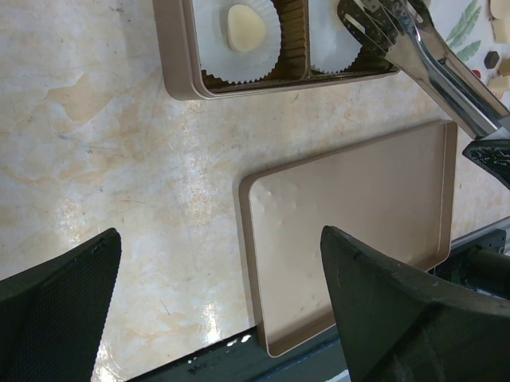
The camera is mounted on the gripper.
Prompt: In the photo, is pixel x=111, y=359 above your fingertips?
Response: No

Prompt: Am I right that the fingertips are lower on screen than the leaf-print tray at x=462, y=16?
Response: Yes

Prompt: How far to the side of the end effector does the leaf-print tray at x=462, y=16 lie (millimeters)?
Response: Right by 287 mm

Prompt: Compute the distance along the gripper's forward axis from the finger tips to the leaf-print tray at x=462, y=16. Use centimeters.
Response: Roughly 33.9 cm

